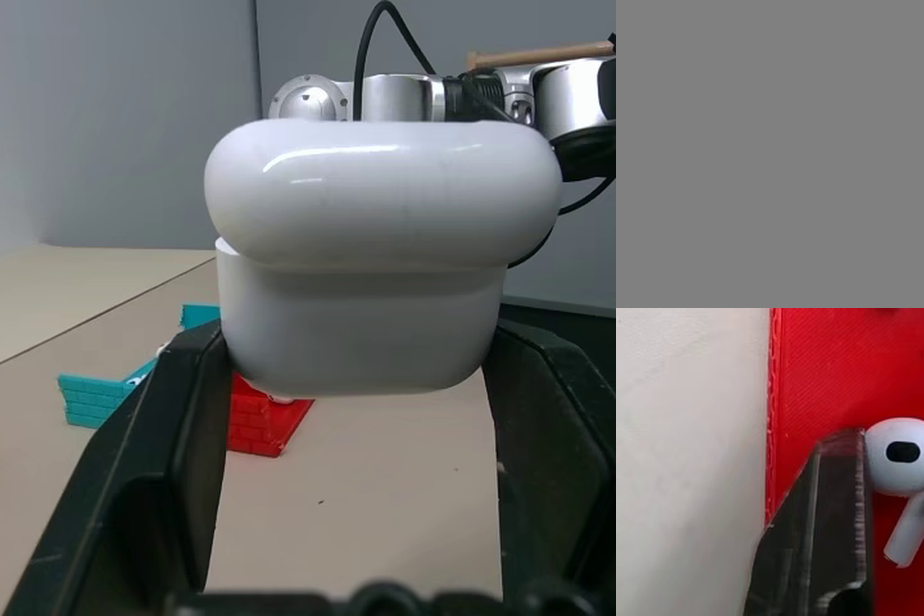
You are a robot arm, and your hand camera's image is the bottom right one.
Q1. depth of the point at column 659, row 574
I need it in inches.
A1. roughly 4.7 inches

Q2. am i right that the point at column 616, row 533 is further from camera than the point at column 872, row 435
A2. yep

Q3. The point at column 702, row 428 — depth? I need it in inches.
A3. roughly 4.3 inches

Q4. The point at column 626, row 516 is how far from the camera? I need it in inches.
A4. roughly 4.6 inches

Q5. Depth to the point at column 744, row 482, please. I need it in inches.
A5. roughly 4.4 inches

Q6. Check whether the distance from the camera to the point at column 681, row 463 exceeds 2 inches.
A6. yep

